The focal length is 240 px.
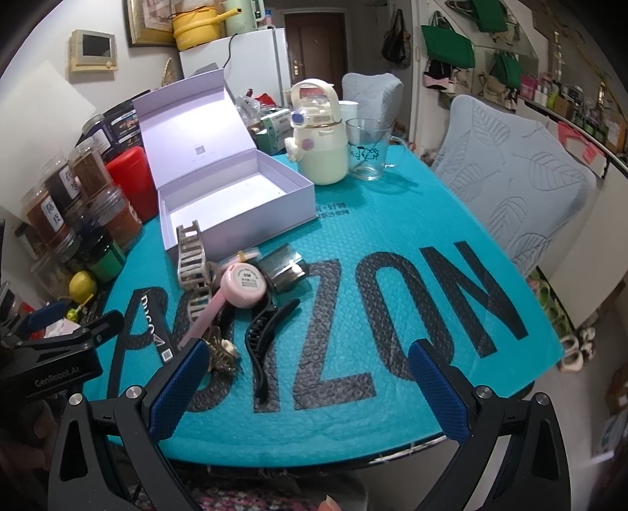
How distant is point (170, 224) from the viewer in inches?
14.83

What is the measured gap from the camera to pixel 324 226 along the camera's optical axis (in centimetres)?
34.9

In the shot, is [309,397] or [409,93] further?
[409,93]

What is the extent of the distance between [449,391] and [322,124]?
389 millimetres

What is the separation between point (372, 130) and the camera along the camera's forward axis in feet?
1.174

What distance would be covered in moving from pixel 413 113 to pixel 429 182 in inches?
70.41

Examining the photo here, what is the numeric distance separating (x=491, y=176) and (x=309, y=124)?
0.394 metres

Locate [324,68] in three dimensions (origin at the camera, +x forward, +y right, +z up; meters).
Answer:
(2.842, 0.241, 3.139)

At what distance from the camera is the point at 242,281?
0.247 m

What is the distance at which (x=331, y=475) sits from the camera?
14.8cm

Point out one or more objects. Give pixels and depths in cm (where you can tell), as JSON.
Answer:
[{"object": "small gold clip", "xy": [222, 354], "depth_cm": 20.2}, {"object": "black hair clip", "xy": [263, 334], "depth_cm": 22.1}, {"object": "open lilac box", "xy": [236, 197], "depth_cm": 42.8}, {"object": "cream flask", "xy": [320, 138], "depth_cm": 35.2}, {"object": "pink round case", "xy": [243, 285], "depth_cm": 24.5}, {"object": "glass mug", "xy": [369, 149]}]

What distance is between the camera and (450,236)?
0.317m

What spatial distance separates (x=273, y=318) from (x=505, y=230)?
0.444m

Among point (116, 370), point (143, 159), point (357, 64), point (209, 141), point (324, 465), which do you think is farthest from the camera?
point (357, 64)

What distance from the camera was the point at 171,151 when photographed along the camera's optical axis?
1.299ft

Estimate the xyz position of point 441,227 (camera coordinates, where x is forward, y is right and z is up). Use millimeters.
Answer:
(332, 205, 63)

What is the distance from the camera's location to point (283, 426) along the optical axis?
0.574ft

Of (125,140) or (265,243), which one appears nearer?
(265,243)
